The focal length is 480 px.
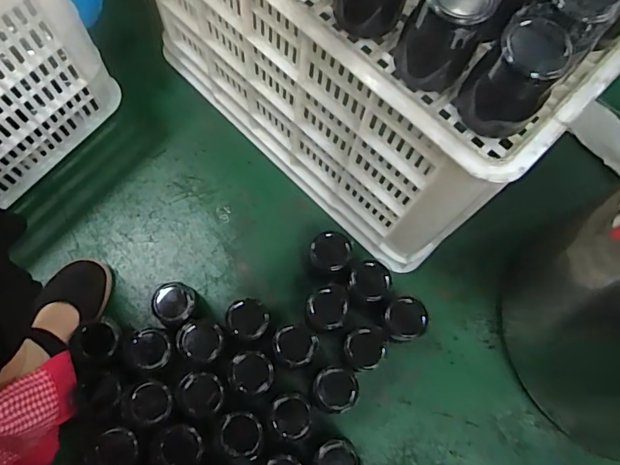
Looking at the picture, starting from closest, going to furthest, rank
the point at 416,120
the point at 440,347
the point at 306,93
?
the point at 416,120
the point at 306,93
the point at 440,347

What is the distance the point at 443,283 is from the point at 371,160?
269 mm

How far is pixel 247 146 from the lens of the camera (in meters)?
0.821

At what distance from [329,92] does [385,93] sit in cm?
10.6

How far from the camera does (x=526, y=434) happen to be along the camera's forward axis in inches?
27.50

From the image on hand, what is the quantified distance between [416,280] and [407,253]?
0.191 ft

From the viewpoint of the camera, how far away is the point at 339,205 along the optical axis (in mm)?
759

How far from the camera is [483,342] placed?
29.40 inches

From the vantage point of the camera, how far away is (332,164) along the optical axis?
0.682 metres

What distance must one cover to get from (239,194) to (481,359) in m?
0.457

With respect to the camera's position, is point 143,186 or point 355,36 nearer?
point 355,36

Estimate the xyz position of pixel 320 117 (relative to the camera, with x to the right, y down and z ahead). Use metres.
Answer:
(0.012, -0.145, 0.610)

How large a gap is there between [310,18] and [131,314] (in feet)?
1.657

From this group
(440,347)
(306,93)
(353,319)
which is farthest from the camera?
(440,347)

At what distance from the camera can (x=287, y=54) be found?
572 mm

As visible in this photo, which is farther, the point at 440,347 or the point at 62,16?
the point at 440,347

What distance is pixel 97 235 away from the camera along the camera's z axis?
0.771m

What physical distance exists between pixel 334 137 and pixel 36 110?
44.6 cm

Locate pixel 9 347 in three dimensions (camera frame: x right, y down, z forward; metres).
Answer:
(-0.347, 0.132, 0.535)

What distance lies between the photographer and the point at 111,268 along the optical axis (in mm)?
750

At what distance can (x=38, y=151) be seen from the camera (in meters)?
0.764

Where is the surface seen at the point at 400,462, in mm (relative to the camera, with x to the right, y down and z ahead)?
(126, 322, 683)

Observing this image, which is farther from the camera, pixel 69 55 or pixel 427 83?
pixel 69 55
